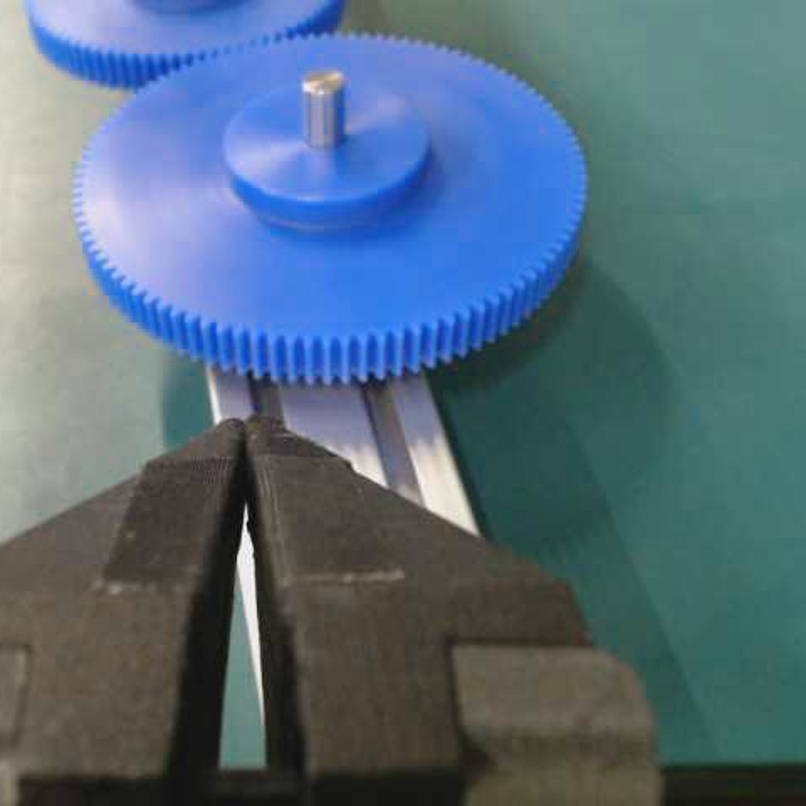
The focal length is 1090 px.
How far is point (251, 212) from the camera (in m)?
0.31
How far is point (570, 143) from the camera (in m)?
0.32
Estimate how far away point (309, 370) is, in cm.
28.1
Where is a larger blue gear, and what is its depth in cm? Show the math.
Position in the image: (392, 294)
Endpoints: (76, 209), (583, 209)
Apparent span = 583 - 76 = 507 px
True span ≈ 14.3 cm
Depth = focal length × true span / apparent span = 1090 × 14.3 / 507 = 30.7 cm
